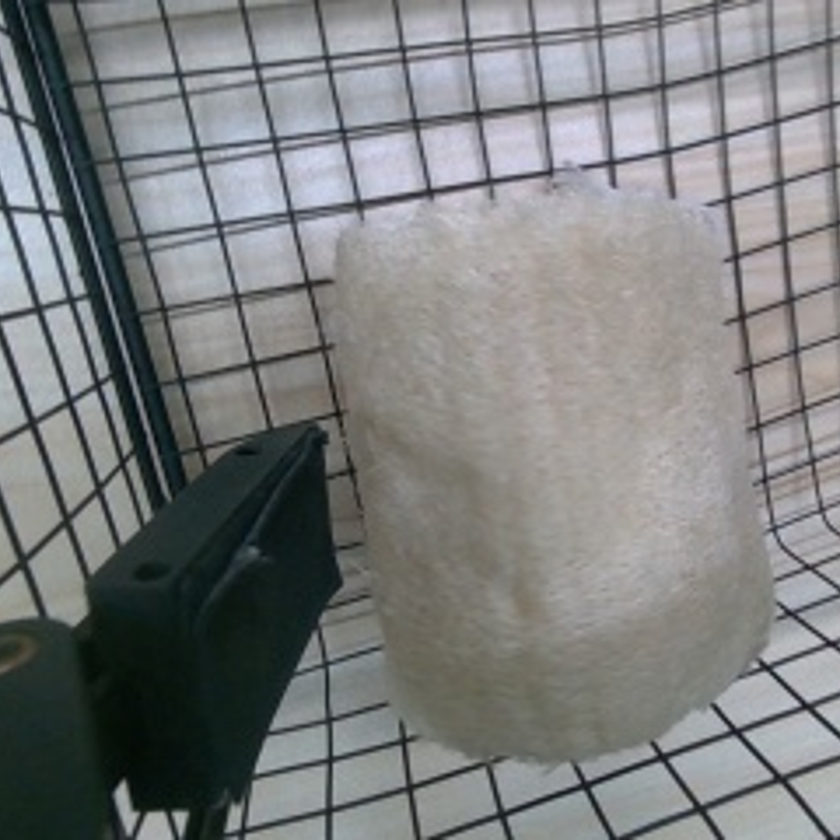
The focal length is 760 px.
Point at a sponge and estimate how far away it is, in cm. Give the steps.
Location: (575, 575)
Endpoints: (512, 199), (597, 753)
Size in the image = sqrt((597 - 512)^2 + (753 - 199)^2) = 560 px
True size: about 7.4 cm
Depth = focal length * true size / size in the image = 760 * 7.4 / 560 = 10.0 cm
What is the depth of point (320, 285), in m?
0.145
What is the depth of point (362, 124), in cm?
14.1
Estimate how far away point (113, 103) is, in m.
0.130
